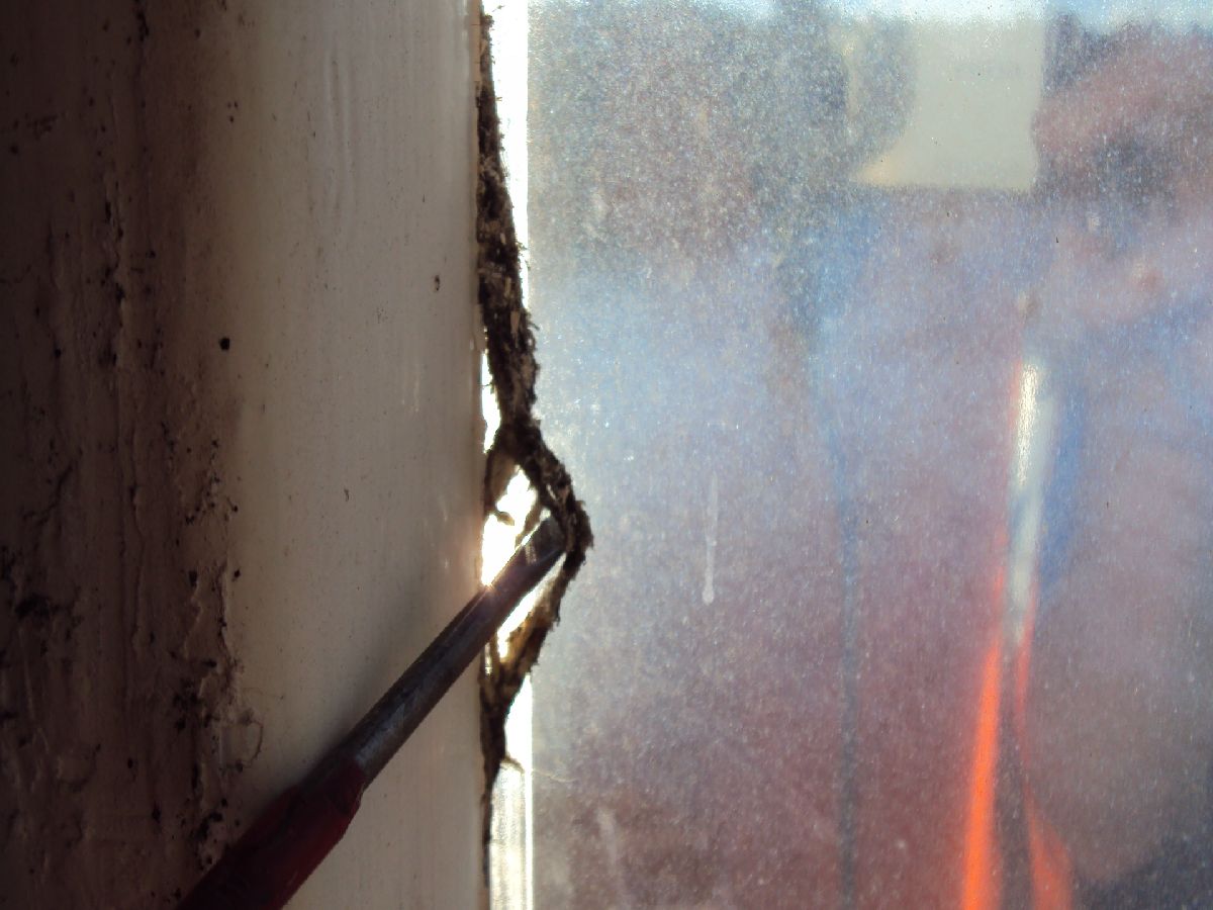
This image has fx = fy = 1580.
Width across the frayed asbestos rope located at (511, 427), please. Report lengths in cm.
1.0 cm
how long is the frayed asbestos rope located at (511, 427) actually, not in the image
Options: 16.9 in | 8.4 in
8.4 in
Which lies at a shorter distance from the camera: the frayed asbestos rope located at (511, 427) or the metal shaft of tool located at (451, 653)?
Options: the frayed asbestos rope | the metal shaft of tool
the metal shaft of tool
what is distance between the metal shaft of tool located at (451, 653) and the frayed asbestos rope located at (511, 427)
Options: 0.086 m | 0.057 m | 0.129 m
0.086 m
